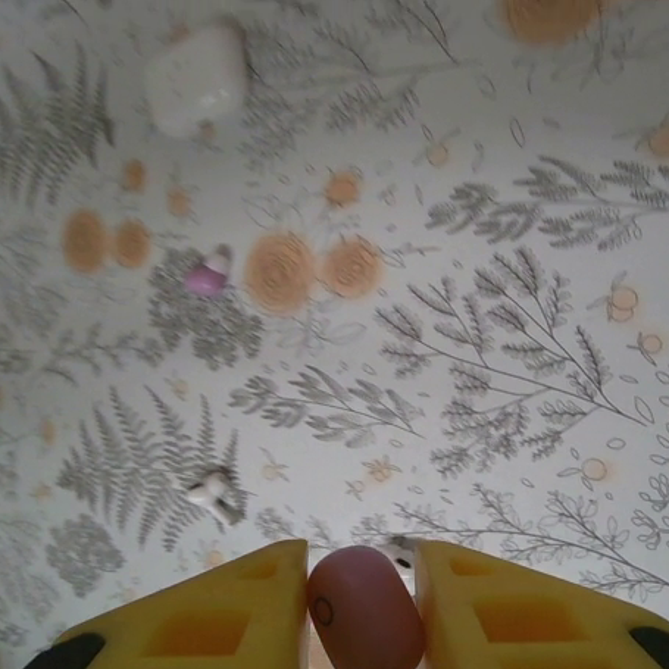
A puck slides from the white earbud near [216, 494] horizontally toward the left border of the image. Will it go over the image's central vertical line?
No.
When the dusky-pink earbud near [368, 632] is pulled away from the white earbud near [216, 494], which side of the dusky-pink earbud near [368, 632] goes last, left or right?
Left.
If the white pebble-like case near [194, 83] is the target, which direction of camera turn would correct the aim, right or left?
Left.
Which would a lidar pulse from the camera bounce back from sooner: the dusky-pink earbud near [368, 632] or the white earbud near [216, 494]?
The dusky-pink earbud.
